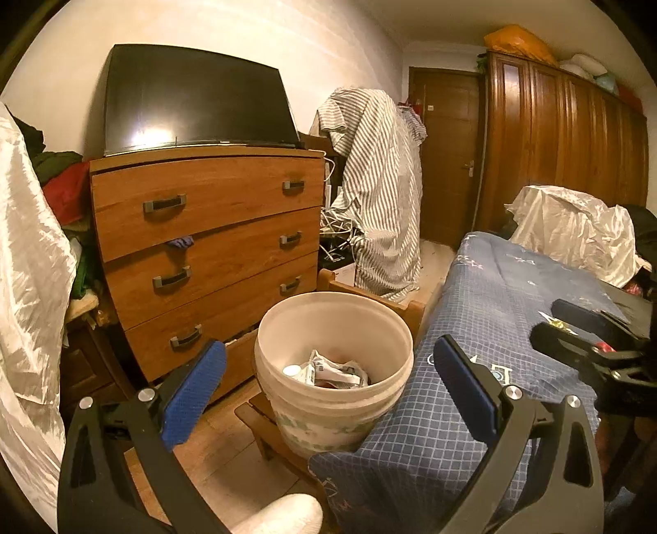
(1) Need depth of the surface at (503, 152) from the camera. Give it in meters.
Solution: approximately 1.60 meters
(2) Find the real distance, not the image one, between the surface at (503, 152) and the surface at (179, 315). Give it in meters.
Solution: approximately 2.41 meters
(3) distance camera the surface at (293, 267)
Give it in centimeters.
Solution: approximately 92 centimeters
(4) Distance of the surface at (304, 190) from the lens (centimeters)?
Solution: approximately 83 centimeters
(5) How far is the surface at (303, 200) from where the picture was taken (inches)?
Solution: approximately 33 inches
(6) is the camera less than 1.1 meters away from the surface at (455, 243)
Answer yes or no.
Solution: no
